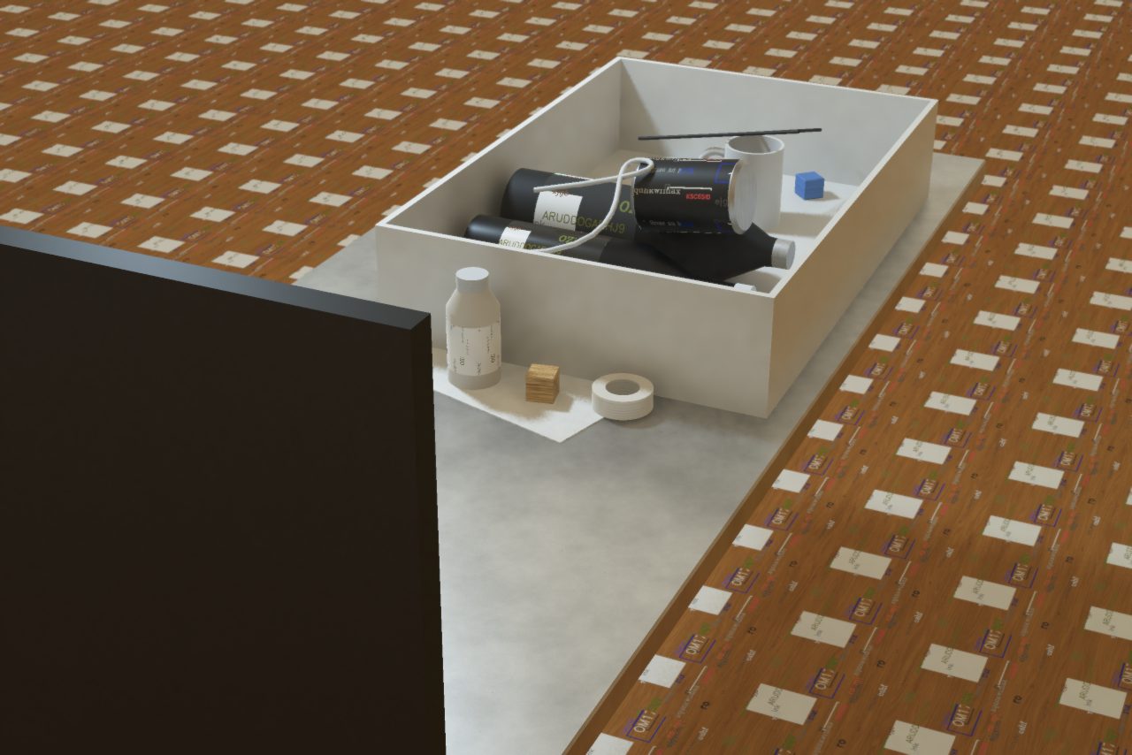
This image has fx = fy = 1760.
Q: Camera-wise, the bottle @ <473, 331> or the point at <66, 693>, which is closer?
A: The point at <66, 693>
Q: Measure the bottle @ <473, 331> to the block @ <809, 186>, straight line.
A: 61 centimeters
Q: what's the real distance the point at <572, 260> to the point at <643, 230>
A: 19 centimeters
